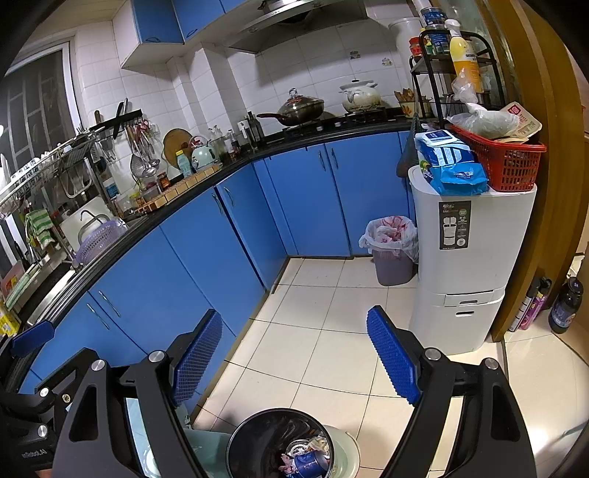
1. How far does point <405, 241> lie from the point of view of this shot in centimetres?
98.2 cm
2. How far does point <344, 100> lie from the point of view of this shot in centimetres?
106.6 cm
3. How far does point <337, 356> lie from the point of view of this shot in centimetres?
91.5 cm
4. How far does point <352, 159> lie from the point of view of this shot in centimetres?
104.7 cm
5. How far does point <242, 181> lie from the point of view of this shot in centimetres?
118.1 cm
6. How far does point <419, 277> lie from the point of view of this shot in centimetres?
66.6 cm
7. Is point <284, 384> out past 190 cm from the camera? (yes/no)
No
